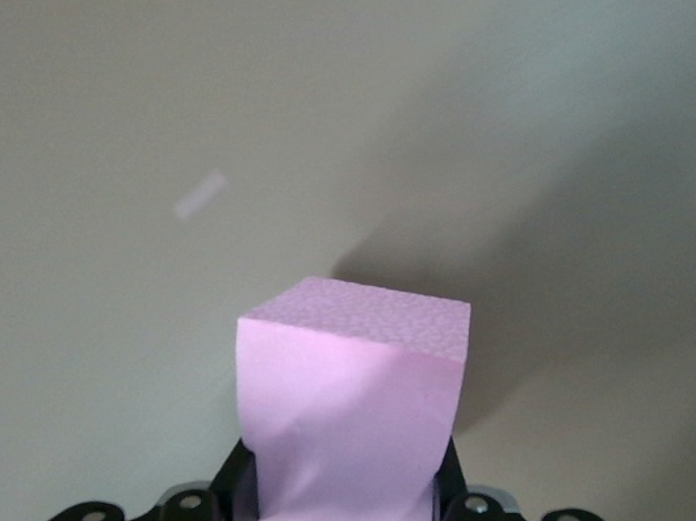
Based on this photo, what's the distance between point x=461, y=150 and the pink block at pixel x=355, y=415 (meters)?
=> 0.118 m.
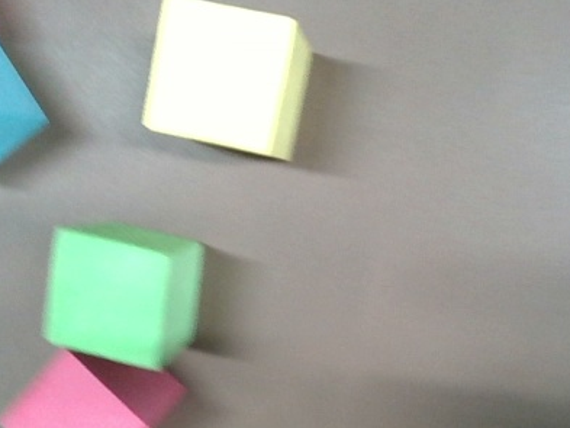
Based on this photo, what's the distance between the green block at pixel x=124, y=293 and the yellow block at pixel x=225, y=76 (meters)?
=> 0.115 m.
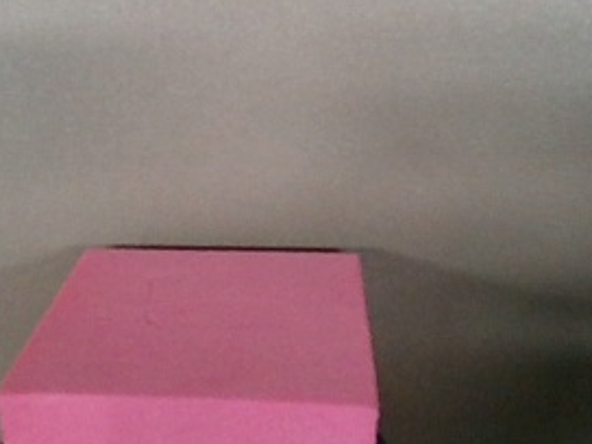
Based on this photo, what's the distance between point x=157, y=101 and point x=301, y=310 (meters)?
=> 0.055 m.
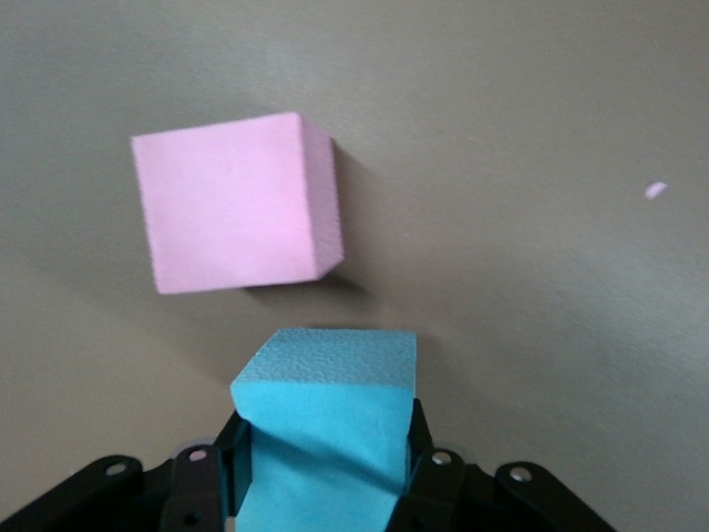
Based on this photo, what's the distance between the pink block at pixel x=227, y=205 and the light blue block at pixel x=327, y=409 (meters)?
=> 0.080 m.
